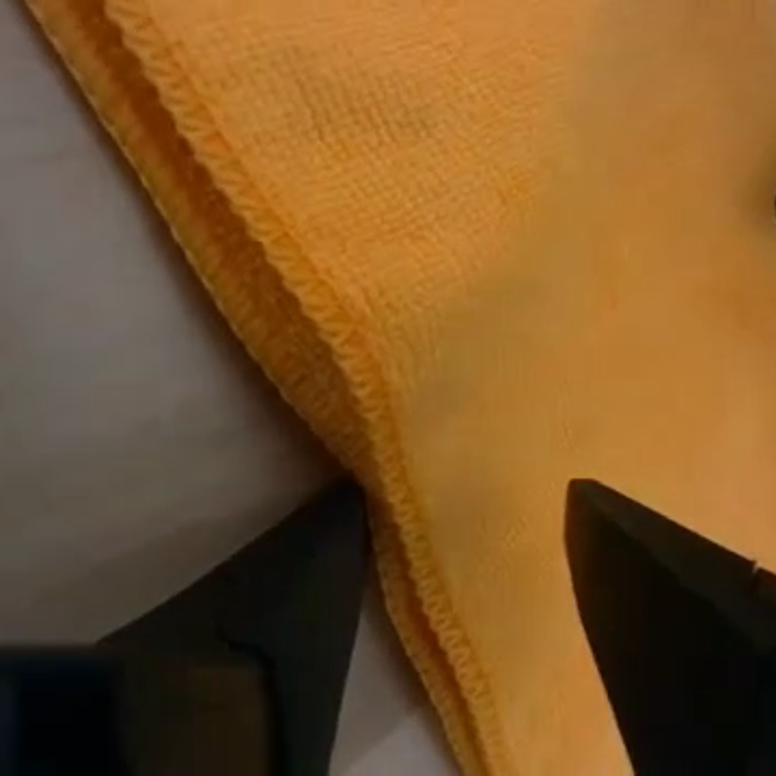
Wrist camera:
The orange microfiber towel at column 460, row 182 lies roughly fifty-two millimetres from the fingertips.
